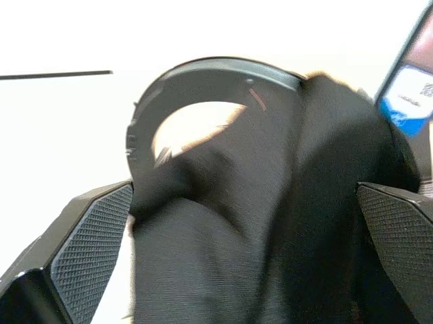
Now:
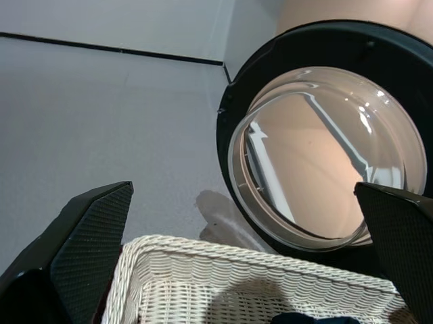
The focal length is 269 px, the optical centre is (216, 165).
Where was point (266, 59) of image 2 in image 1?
[160, 98]
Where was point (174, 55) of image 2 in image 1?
[53, 75]
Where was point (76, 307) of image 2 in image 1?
on the gripper
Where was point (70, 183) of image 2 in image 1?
out of view
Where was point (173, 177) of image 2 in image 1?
hidden
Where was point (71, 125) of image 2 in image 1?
out of view
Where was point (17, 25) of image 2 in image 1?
out of view
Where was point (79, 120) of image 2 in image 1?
out of view
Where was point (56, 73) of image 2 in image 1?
out of view
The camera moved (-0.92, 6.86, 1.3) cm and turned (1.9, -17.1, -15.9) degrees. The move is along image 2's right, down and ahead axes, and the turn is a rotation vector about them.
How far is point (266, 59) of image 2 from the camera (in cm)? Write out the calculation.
Match in image 1: (160, 98)
Lens distortion: small
Without the rotation = (160, 98) rotated by (-1.9, 17.1, 15.9) degrees = (259, 106)
Shift in y = 106 - 59 = 47 px
Pixels from centre = 106 - 165 = -59 px
Depth = (focal length * move down - pixels from centre * move ahead) / shift = (269 * 6.86 - (-59) * 1.3) / 47 = (1845.34 - (-76.7)) / 47 = 1922.04 / 47 = 40.9 cm
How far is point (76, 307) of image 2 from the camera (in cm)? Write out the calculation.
Match in image 1: it moves with the camera, so can't triangulate
Estimated depth ~ 7.0 cm
